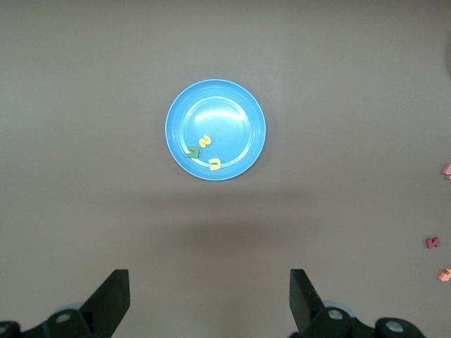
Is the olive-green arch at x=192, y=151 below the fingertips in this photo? no
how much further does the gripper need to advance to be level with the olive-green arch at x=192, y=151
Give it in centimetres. 39.8
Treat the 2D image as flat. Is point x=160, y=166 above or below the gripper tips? above
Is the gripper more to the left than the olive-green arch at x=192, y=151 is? no
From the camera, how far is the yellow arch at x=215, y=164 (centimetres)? 55.9
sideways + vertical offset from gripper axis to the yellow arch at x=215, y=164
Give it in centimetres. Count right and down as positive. [-1.6, -4.3]
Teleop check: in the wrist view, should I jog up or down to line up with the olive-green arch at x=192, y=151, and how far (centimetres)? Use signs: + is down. -6.9
